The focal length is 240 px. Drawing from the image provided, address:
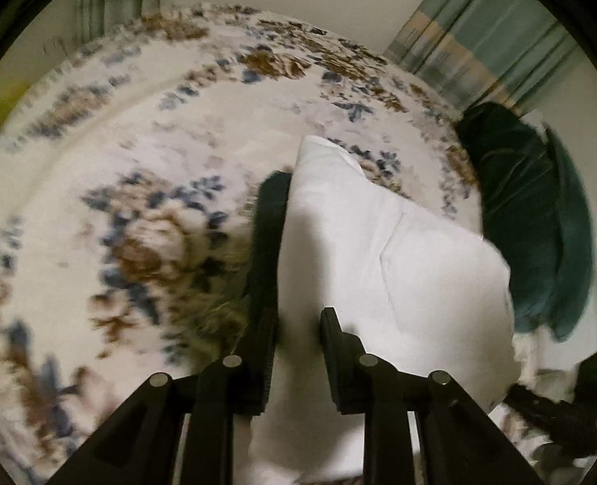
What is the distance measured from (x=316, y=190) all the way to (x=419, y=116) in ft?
2.15

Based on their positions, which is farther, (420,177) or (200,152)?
(420,177)

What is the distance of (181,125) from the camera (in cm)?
29.8

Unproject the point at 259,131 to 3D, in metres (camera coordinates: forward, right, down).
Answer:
(0.345, -0.060, -0.173)

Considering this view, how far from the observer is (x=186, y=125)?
302 mm

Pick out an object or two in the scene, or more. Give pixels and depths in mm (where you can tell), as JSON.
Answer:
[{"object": "dark green garment", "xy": [530, 228]}, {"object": "white pants", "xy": [392, 267], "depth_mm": 170}, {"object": "floral bedspread", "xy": [134, 179], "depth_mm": 243}]

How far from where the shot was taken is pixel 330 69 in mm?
526

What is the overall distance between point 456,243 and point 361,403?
0.647 feet

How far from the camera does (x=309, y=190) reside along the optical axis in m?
0.17

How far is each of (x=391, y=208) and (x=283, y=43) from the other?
64.9cm

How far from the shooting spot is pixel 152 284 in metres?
0.21

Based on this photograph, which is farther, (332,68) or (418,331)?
(332,68)

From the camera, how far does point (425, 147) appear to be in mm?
529

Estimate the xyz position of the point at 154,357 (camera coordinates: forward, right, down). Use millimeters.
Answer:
(185, -140, 111)

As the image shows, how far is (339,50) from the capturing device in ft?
2.03

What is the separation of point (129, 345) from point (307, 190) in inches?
8.67

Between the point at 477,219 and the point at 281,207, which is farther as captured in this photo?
the point at 477,219

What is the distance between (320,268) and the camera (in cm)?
13.8
